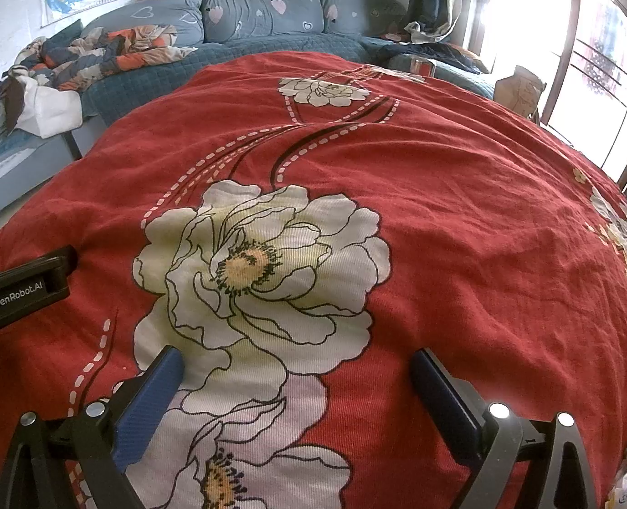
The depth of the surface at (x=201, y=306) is 10.3 cm.
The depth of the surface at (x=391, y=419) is 8.3 cm.
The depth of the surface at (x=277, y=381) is 8.8 cm.
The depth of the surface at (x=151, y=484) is 6.0 cm.
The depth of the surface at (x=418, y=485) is 6.6 cm.
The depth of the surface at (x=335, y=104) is 21.8 cm.
